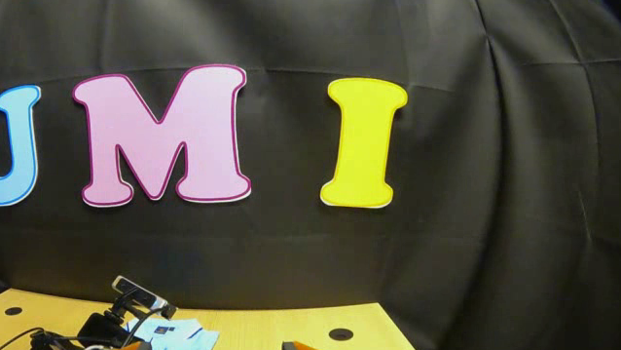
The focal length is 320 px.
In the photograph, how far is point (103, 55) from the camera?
1.615 ft

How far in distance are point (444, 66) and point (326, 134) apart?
388 mm

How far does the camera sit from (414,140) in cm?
68.5

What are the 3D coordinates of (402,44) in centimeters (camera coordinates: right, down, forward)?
(24.0, -34.5, 65.9)

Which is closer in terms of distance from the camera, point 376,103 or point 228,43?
point 228,43

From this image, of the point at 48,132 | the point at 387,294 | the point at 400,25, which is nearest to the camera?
the point at 48,132

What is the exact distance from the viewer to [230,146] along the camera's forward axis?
590 mm

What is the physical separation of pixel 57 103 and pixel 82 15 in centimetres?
24.5

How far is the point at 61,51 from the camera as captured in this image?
0.46m

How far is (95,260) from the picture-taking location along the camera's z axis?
0.56m

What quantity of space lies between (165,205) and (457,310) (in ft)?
2.86

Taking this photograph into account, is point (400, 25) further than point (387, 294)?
No

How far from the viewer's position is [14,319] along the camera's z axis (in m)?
0.41

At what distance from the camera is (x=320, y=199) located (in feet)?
2.15

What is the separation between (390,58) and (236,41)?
13.40 inches

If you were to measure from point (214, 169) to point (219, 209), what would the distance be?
0.311ft

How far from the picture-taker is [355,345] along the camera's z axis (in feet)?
1.80

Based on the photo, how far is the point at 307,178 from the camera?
0.64m

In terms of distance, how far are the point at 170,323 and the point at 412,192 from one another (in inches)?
25.89

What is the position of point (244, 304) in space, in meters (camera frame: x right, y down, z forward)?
(-0.146, 0.359, 0.688)

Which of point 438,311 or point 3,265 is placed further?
point 438,311

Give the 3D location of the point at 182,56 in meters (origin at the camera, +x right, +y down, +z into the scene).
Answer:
(-0.234, -0.277, 0.543)

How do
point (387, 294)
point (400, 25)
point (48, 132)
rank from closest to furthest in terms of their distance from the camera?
point (48, 132)
point (400, 25)
point (387, 294)
